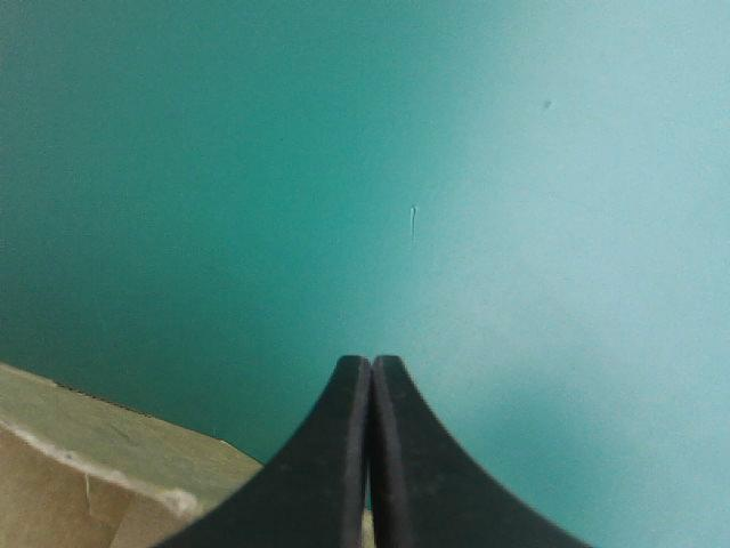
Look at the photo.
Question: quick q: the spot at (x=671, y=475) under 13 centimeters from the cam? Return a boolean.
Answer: false

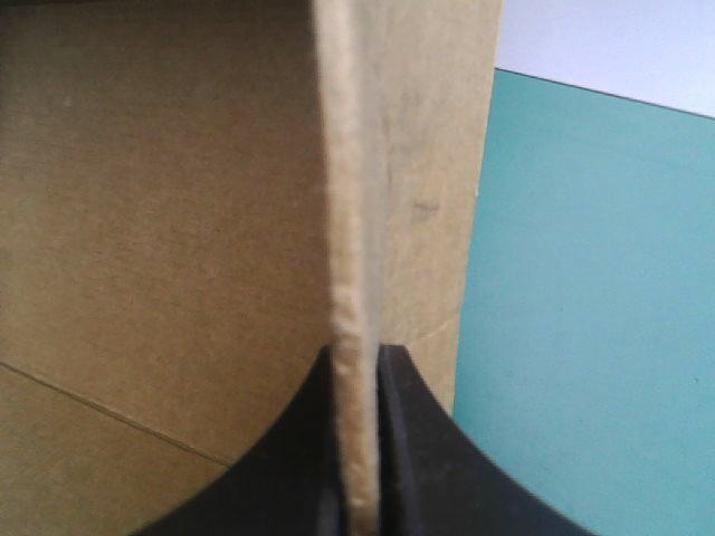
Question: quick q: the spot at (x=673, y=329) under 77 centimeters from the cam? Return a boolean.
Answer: true

